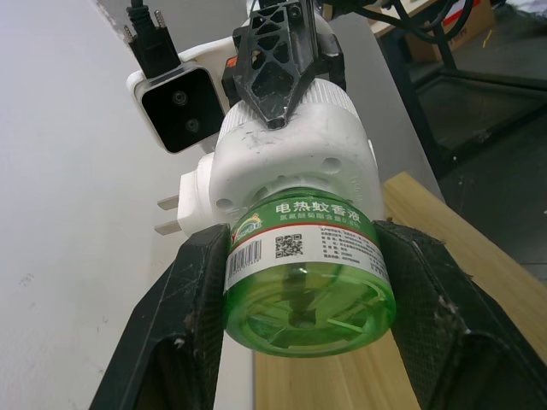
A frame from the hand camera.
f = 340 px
Comparing pixel (29, 261) and the green liquid bottle at (302, 281), the smaller distance from the camera belongs to the green liquid bottle at (302, 281).
The range from the camera to pixel (125, 338) is 60 mm.
Straight-line distance, pixel (29, 261) to the green liquid bottle at (302, 281): 224 mm.
A straight line from pixel (267, 170) to pixel (94, 255) would be 229 mm long.
